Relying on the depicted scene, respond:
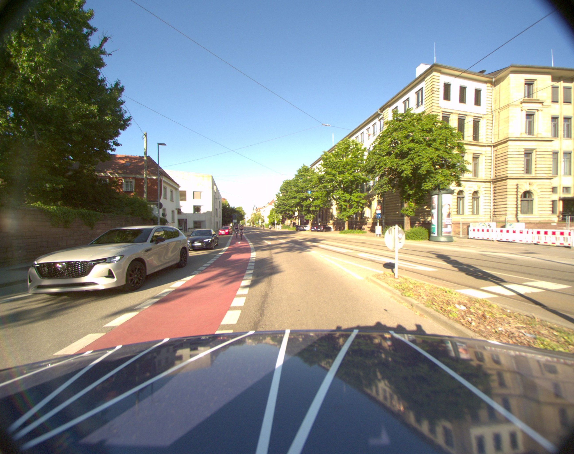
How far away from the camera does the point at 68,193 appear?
46.3 ft

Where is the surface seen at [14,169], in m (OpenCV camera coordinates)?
(-14.40, -3.15, 10.61)

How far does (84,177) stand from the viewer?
1473cm

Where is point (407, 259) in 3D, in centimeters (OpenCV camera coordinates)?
(545, 138, 917)

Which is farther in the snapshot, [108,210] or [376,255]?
[108,210]

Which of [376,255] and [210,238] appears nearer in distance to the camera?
[376,255]

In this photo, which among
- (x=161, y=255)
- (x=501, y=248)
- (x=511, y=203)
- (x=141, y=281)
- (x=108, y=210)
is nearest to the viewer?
(x=141, y=281)

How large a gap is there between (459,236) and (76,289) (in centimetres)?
2870

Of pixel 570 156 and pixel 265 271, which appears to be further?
pixel 570 156

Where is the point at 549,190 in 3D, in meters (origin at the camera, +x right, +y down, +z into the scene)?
(31.07, -4.55, 23.96)

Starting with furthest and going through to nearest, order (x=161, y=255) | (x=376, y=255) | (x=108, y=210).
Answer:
(x=108, y=210) → (x=376, y=255) → (x=161, y=255)

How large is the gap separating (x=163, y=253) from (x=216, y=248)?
28.6ft

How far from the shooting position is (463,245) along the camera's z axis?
1489cm

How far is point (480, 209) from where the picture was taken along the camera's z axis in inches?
1007

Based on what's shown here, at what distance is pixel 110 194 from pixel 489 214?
134 feet

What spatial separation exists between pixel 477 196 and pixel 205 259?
107ft

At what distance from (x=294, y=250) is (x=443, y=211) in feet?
43.4

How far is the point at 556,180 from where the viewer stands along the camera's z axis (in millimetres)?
24762

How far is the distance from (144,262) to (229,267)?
11.0 ft

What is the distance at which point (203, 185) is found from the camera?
4762 cm

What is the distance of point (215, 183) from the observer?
178ft

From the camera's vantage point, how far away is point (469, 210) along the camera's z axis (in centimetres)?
2480

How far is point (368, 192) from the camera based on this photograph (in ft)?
116
